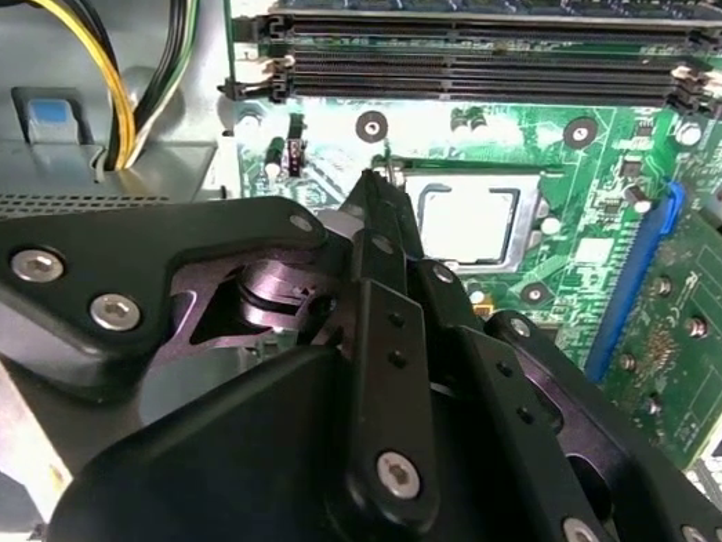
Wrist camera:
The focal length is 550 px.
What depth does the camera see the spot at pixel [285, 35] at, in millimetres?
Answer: 167 millimetres
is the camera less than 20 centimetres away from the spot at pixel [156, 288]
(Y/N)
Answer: Y
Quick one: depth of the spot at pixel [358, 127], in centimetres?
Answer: 19.5 centimetres
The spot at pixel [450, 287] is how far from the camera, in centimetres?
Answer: 12.8 centimetres
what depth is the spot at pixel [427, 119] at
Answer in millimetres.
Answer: 193 millimetres
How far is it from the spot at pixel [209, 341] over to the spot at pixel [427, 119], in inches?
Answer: 4.8 inches
